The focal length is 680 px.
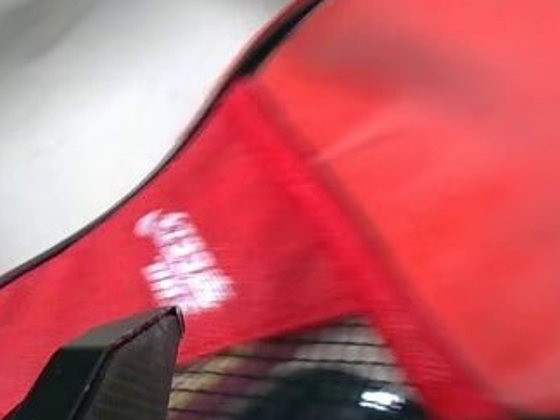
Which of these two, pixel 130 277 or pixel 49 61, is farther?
pixel 49 61

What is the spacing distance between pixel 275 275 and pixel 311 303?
0.041 ft

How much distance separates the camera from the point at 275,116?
0.194 meters

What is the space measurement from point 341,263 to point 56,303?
3.26 inches

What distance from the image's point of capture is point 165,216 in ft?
0.631

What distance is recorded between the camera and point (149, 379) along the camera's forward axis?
0.090 m

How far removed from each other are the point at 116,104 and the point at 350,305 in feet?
0.420

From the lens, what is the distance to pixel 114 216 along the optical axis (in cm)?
20.3

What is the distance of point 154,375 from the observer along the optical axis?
0.093 metres

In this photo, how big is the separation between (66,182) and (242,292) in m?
0.093

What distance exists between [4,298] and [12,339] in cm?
1.7

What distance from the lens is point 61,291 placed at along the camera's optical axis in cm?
19.4

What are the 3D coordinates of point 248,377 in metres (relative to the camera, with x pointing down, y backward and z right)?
(0.039, -0.157, -0.007)

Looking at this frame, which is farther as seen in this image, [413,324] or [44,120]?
[44,120]

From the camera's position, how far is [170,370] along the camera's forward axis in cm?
10.0

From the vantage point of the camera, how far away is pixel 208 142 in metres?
0.199

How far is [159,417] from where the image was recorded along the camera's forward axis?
0.094m

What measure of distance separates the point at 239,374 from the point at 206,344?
0.041 ft

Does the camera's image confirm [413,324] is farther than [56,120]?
No

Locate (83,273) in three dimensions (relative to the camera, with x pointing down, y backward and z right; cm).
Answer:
(1.8, -19.4, -5.5)

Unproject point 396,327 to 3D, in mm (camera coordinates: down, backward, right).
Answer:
(26, -150, 26)
